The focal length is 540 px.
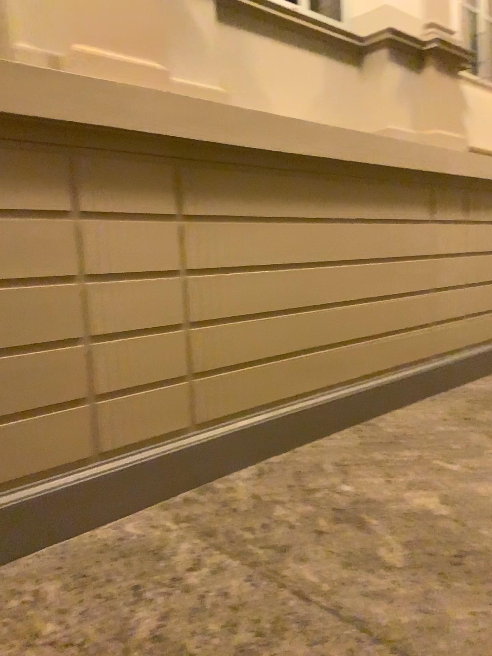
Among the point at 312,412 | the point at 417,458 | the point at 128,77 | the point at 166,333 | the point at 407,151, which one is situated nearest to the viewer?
the point at 128,77

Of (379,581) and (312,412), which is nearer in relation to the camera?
(379,581)

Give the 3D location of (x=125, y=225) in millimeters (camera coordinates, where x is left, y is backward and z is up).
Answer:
(618, -2820, 494)

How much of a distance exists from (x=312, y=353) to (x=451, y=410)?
50.6 inches

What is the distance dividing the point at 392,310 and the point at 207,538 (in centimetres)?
281

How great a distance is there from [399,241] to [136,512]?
10.3 feet

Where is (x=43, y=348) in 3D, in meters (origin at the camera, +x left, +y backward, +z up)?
(0.94, -2.55, -0.13)

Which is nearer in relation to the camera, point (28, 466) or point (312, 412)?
point (28, 466)

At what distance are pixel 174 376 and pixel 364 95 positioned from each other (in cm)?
303

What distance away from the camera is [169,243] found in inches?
119

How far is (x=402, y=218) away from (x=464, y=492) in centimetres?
257

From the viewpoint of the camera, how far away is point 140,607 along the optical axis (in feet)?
6.70

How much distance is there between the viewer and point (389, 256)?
4.59m

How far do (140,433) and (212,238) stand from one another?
3.92 ft

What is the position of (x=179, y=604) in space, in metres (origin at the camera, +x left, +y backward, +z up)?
(0.25, -2.05, -1.07)

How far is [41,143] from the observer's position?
8.13 feet

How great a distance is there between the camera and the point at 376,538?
2439mm

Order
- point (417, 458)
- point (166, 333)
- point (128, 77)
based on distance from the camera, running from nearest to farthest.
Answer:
point (128, 77), point (166, 333), point (417, 458)

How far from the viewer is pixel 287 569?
2.24 metres

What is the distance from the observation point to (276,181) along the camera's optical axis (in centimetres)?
358

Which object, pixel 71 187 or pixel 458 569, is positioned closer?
pixel 458 569

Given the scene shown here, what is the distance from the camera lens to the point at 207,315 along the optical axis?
3.24 meters

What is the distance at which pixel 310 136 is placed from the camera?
3.66 metres
